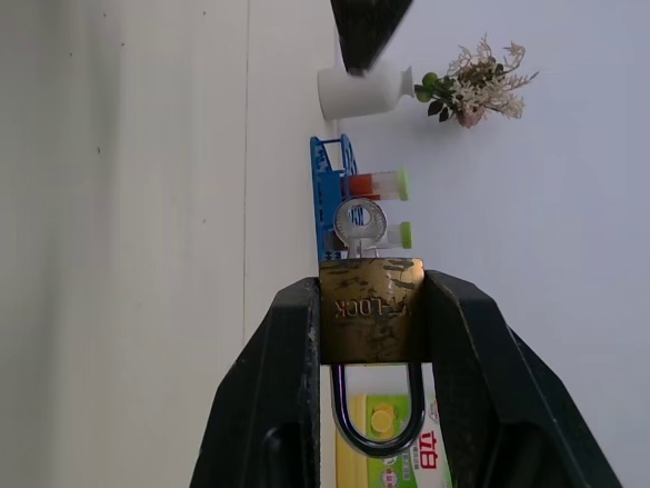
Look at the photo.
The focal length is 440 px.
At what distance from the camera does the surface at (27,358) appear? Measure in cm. I'd say 13.7 centimetres.
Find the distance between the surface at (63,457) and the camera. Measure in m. I'd say 0.148 metres.
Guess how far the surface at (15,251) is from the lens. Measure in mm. Maybe 135 millimetres.
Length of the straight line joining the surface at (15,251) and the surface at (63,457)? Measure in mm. My estimate is 72 millimetres.
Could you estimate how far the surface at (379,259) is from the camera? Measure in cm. Roughly 9.6 centimetres from the viewpoint.
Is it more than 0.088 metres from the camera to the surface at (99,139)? Yes.
